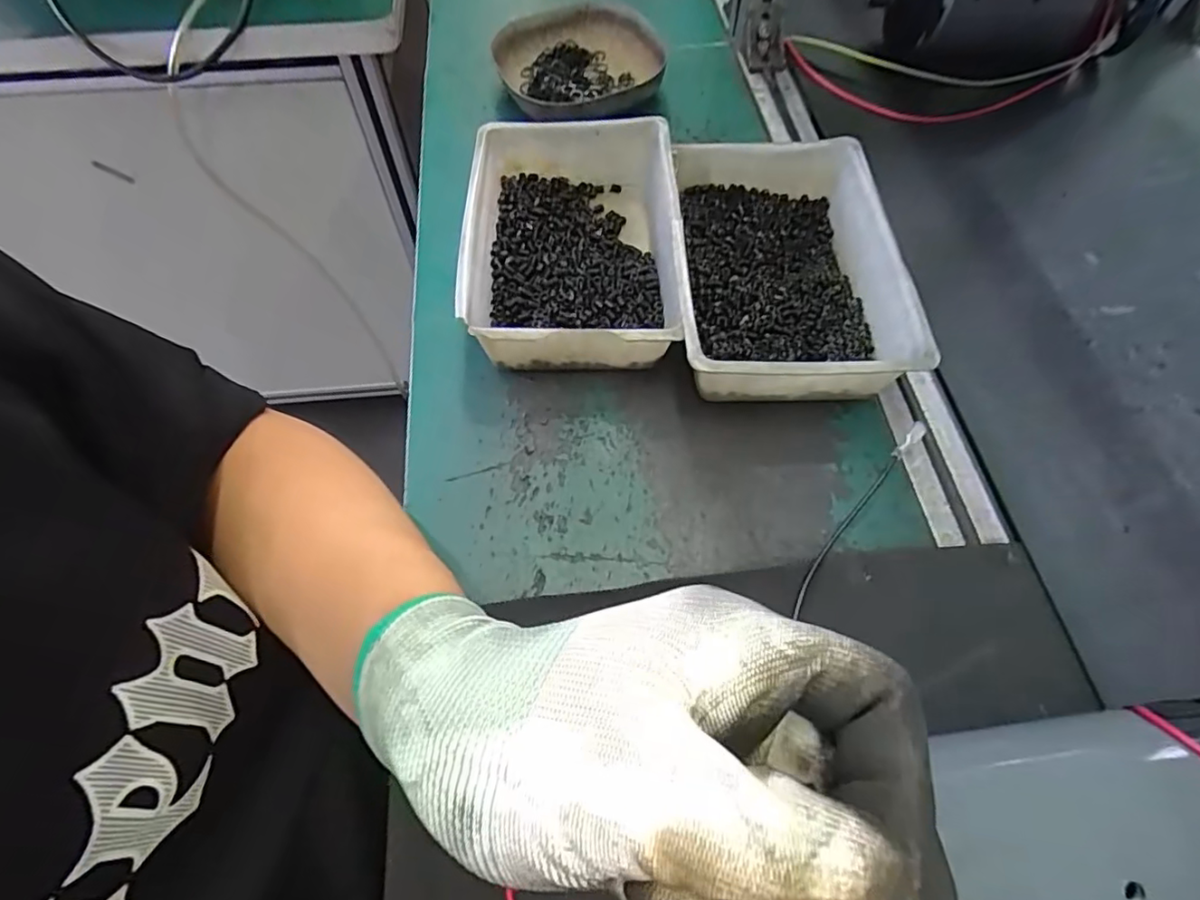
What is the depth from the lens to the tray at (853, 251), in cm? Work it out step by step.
Edge pixels: (685, 346), (937, 346)
Actual size parallel to the image plane ≈ 16.8 cm
Size in the image = 937 − 685 = 252 px
Focal length ≈ 580 px
Distance from the camera = focal length × actual size / size in the image = 580 × 16.8 / 252 = 38.7 cm
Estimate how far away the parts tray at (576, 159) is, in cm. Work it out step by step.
Edge pixels: (569, 122), (569, 369)
Actual size parallel to the image plane ≈ 17.1 cm
Size in the image = 369 − 122 = 247 px
Distance from the camera = focal length × actual size / size in the image = 580 × 17.1 / 247 = 40.2 cm
